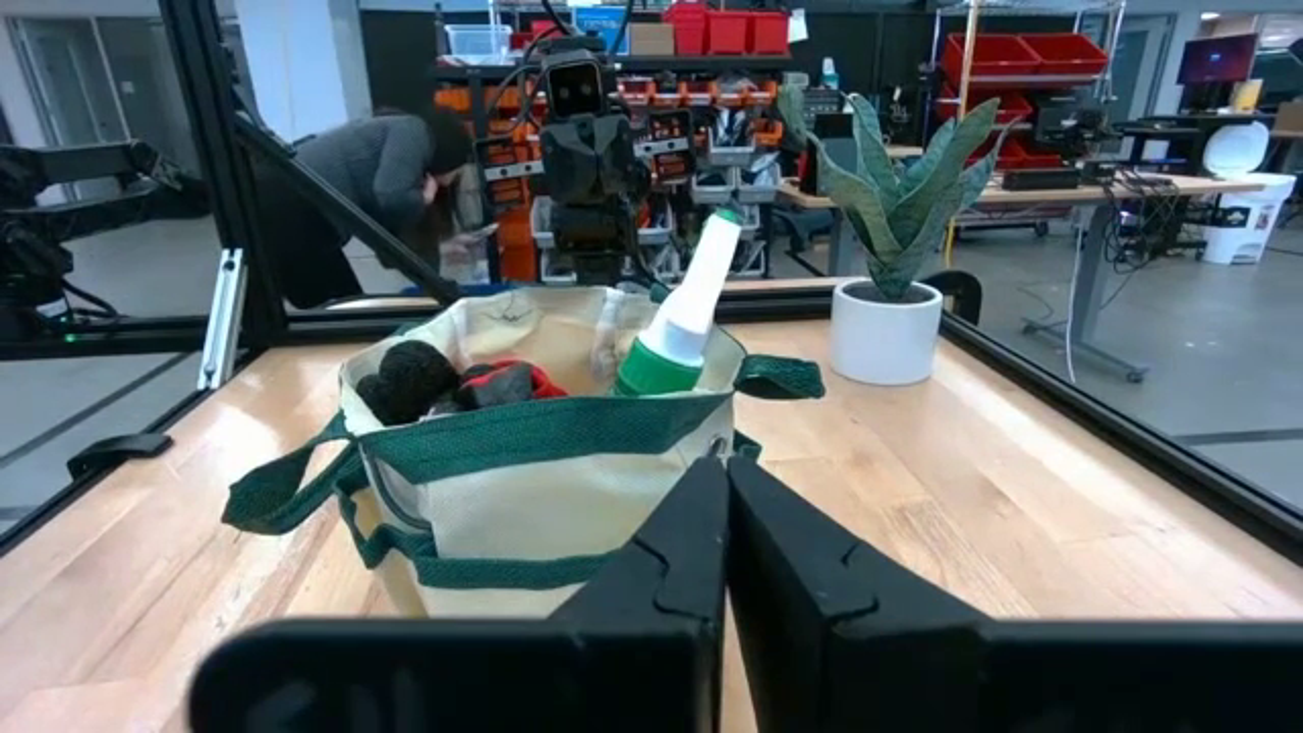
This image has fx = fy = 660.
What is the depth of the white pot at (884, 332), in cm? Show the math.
True size ≈ 8.7 cm
Edge pixels: (833, 329), (934, 336)
Size in the image = sqrt((934 - 833)^2 + (336 - 329)^2) = 101 px
Distance = focal length * true size / size in the image = 660 * 8.7 / 101 = 56.9 cm
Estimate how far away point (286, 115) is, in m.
4.556
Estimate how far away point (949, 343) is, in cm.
68.7
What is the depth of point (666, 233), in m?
2.361
